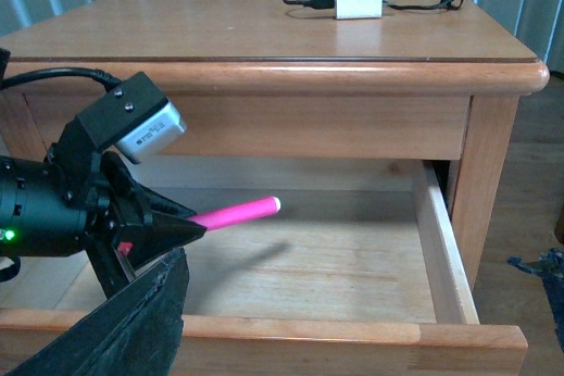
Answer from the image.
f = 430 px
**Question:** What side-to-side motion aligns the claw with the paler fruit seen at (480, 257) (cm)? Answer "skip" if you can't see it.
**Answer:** skip

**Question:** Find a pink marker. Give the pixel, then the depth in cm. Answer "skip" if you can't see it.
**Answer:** (239, 212), 35 cm

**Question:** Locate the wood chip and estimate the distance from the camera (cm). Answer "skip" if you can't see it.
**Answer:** skip

